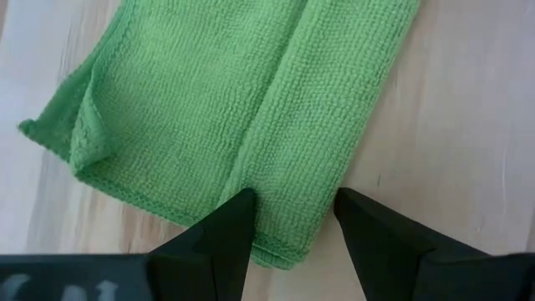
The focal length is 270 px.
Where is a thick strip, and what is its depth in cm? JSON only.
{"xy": [318, 125], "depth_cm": 9.9}
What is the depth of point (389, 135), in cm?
9.5
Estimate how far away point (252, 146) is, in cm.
10.4
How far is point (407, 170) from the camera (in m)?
0.094
